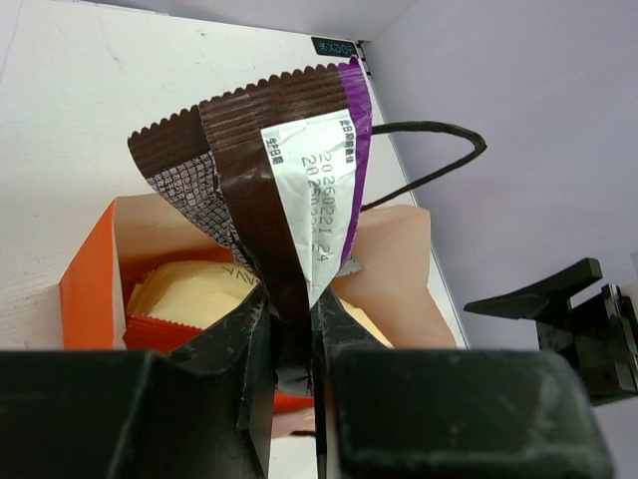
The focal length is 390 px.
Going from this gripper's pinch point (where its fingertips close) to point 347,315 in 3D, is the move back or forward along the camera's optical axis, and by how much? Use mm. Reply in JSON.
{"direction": "back", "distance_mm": 46}

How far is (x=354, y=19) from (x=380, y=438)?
30.13 inches

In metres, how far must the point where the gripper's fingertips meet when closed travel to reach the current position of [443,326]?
0.159

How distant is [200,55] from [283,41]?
16.2 cm

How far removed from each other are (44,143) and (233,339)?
0.408m

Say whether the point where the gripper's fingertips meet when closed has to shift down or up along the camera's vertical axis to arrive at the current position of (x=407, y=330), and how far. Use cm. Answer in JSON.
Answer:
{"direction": "down", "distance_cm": 4.6}

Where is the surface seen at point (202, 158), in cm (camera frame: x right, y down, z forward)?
(-2.7, -2.1, 9.6)

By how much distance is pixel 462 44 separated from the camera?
64.6 centimetres

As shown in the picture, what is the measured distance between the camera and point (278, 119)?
9.5 centimetres

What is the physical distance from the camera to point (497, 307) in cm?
39.2

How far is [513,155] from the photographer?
0.629 m

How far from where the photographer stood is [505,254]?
2.226 ft

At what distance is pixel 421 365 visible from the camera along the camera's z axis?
0.034m

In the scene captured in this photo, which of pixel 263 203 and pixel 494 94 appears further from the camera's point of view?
pixel 494 94

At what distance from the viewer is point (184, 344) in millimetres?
85

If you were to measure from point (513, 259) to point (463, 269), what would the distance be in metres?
0.096

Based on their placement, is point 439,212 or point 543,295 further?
point 439,212

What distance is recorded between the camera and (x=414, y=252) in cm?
27.8

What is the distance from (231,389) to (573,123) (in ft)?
2.191

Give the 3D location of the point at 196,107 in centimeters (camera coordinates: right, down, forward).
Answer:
(-2.8, -3.3, 9.5)

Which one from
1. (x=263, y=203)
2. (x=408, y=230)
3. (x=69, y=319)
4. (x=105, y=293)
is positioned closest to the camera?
(x=263, y=203)

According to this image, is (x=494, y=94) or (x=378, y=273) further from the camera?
(x=494, y=94)

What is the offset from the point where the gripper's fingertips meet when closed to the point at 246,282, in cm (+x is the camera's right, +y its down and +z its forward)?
(-3.7, 0.9, 10.7)

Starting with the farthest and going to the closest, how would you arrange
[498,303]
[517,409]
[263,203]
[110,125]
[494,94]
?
[494,94]
[110,125]
[498,303]
[263,203]
[517,409]

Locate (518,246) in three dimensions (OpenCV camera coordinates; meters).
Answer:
(0.352, 0.006, 0.659)

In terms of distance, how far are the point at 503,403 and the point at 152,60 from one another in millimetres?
549

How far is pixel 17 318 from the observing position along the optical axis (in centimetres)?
34.2
